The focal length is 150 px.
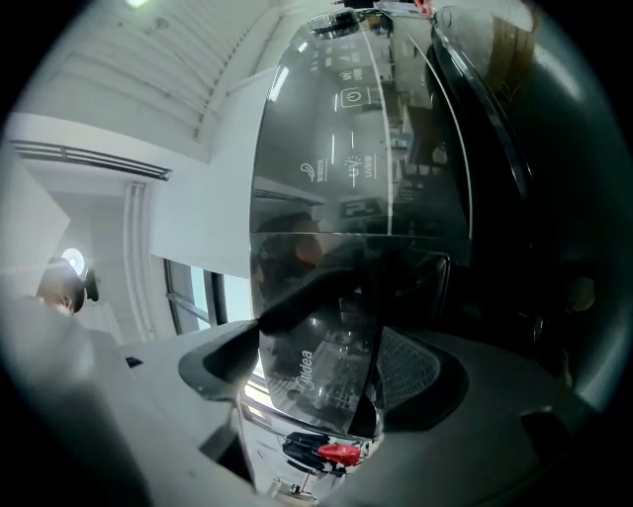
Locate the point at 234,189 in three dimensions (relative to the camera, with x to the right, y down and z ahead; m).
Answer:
(-0.773, -0.578, 1.256)

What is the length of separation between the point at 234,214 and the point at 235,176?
0.372 m

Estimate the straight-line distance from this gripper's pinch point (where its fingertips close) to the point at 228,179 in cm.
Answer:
163.6

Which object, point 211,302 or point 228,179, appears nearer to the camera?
point 228,179

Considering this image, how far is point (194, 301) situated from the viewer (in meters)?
2.115

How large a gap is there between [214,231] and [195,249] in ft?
1.451

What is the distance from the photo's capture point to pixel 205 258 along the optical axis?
4.745ft

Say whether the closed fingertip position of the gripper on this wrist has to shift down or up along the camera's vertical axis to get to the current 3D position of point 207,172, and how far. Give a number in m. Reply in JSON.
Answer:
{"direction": "up", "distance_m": 0.951}

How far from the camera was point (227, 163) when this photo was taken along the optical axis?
4.189ft

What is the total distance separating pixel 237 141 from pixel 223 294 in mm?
1907

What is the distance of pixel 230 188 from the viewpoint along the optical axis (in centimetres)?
127.2

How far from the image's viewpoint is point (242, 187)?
122.7cm

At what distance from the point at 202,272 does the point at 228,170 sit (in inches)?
60.62

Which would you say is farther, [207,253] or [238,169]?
[207,253]

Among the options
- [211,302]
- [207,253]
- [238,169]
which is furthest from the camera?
[211,302]

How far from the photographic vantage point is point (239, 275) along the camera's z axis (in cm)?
128.8

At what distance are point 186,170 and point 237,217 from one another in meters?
1.125

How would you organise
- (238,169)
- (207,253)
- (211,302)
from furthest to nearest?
(211,302) → (207,253) → (238,169)

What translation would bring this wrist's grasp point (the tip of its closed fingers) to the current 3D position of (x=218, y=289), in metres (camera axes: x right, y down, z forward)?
(-1.362, 0.485, 1.721)

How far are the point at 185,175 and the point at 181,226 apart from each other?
0.681 meters

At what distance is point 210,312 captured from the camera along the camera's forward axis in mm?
1811

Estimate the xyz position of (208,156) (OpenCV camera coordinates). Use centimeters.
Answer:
(-125.1, -108.3, 133.5)

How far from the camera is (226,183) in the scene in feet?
4.217

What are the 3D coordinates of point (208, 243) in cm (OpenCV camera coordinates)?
(-117.3, -8.4, 141.3)

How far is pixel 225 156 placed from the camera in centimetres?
128.9

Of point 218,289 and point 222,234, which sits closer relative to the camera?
point 222,234
